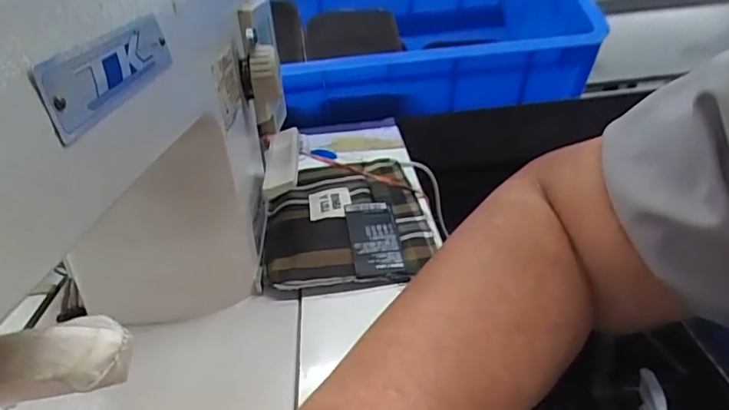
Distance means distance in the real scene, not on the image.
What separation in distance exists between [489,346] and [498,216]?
0.080 metres

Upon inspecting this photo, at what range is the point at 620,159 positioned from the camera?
281 mm

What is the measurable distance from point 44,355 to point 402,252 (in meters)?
0.287

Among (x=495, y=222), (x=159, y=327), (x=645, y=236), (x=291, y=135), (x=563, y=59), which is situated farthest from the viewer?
(x=563, y=59)

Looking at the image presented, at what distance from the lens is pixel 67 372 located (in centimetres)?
13.3

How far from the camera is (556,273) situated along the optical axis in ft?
0.932

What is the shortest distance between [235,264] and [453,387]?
0.188 meters

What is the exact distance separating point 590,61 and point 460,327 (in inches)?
20.70

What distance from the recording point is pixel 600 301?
29.0 cm

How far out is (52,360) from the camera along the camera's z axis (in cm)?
13.4

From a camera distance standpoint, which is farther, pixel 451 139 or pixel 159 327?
pixel 451 139

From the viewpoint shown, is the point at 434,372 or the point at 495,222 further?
the point at 495,222

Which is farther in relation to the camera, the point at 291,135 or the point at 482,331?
the point at 291,135

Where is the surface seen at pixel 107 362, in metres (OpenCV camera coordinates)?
(-0.064, 0.039, 0.137)

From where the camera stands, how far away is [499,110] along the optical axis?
0.728 m

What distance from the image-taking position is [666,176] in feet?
0.851

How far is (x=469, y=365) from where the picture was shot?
24.3 cm

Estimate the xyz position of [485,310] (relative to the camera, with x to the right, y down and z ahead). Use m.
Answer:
(0.057, 0.050, 0.261)

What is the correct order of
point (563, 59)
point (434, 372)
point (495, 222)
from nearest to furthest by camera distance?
point (434, 372) < point (495, 222) < point (563, 59)

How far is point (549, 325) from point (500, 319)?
0.093 ft

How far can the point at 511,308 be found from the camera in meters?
0.266

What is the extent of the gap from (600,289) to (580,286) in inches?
0.42

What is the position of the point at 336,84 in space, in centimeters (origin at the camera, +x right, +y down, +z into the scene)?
(-3.5, -15.1, 68.5)
